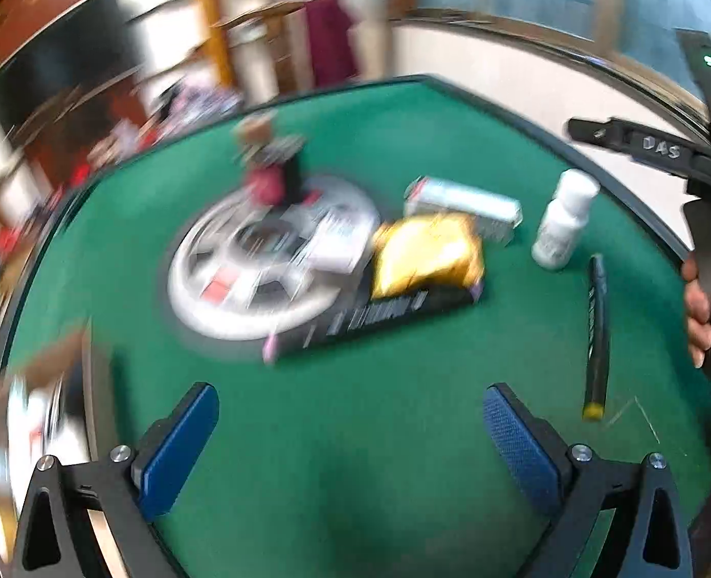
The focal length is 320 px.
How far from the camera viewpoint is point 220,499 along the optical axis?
13.9cm

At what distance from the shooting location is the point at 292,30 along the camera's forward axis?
882mm

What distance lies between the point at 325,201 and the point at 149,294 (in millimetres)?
191

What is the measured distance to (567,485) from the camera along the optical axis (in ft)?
0.17

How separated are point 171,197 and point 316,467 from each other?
0.36 metres

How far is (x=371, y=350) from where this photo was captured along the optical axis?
0.644ft

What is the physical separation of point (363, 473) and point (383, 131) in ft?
1.34

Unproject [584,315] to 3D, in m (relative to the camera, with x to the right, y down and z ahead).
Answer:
(0.177, 0.019, 0.195)

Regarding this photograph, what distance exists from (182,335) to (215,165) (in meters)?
0.28

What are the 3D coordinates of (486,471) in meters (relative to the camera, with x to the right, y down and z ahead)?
(0.073, 0.100, 0.141)

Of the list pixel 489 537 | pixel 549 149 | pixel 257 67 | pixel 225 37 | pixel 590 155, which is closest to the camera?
pixel 489 537

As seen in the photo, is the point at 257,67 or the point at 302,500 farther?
the point at 257,67

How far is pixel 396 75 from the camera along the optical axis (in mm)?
1748

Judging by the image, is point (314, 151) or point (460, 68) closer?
point (314, 151)

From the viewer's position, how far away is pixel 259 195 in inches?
11.00

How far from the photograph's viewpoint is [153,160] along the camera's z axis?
45.0 cm

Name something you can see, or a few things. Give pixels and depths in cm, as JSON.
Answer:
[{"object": "yellow packet", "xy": [426, 256], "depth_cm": 20.1}, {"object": "pink-tipped black marker", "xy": [373, 320], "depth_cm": 19.4}, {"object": "white bottle", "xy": [563, 220], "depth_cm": 19.0}, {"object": "green table", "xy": [352, 399], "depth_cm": 17.7}, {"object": "round grey panel", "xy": [260, 271], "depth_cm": 24.5}, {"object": "dark jar", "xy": [270, 164], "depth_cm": 25.4}]

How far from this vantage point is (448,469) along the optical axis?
0.14 meters
